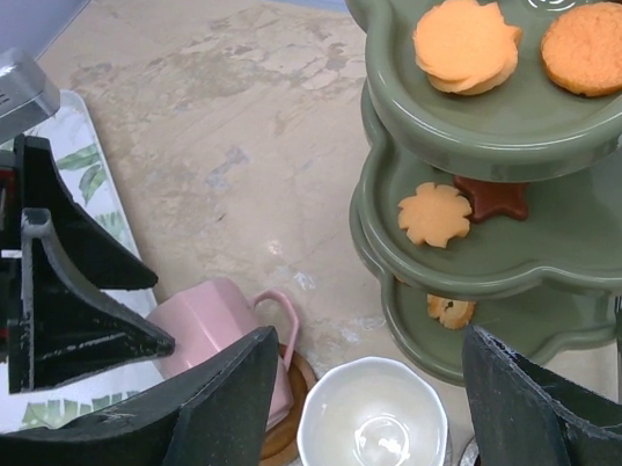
Compared with the jaws, the brown saucer @ (278,453) is off to the left.
To be level with the cup @ (374,422), the gripper must still advance 2.8 centimetres.
Looking down the gripper's axis, the fingertips are behind the brown saucer @ (278,453) by 4.2 centimetres.
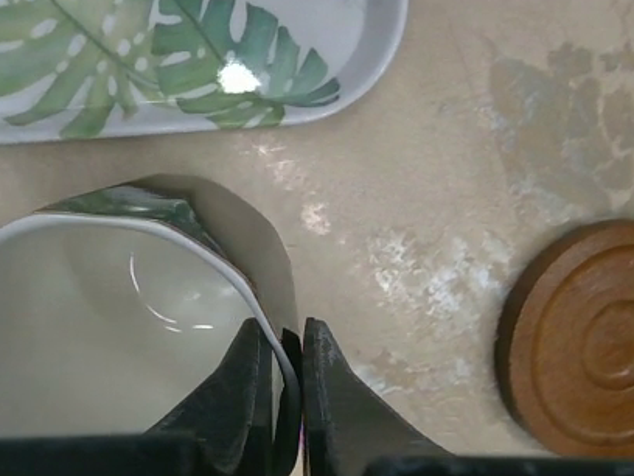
Compared with the jaws, the brown saucer @ (616,332) is off to the right.
To be level with the brown saucer @ (616,332), the gripper must still advance 6.3 centimetres.
